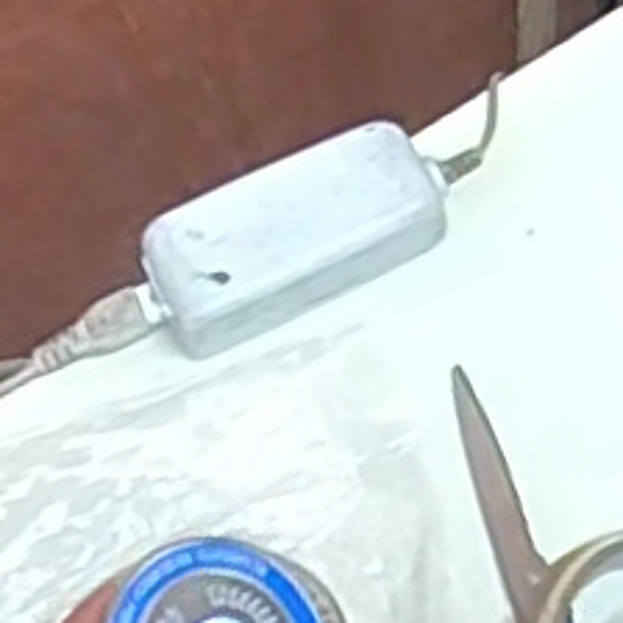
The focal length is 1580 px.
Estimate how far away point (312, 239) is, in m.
0.545
